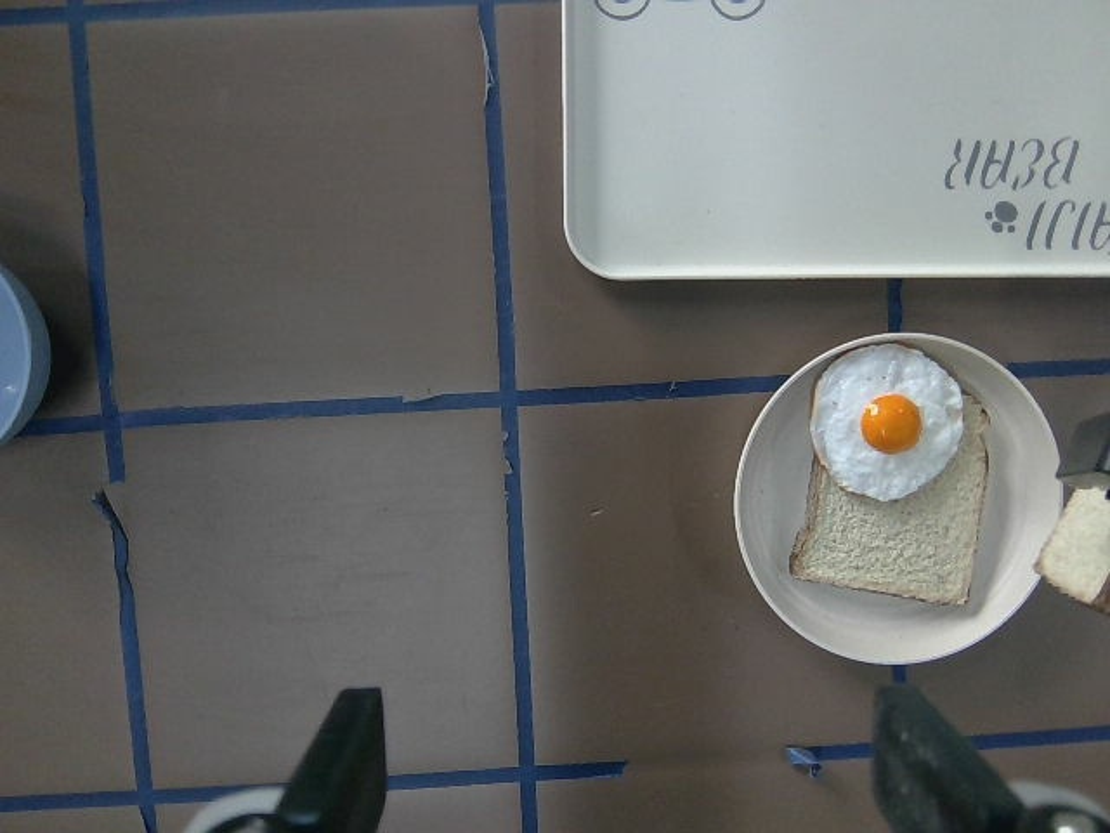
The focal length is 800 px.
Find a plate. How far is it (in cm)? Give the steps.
Position in the image: (861, 625)
Opposite edges: (844, 656), (947, 339)
Size in the image = √((947 - 844)² + (656 - 339)²) = 333 px
Real size ≈ 19.9 cm
Distance = focal length × real size / size in the image = 800 × 19.9 / 333 = 47.8 cm
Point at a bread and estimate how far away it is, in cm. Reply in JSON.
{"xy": [907, 547], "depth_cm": 48.8}
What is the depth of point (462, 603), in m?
0.50
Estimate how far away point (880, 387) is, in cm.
47.1
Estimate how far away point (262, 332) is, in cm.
48.7
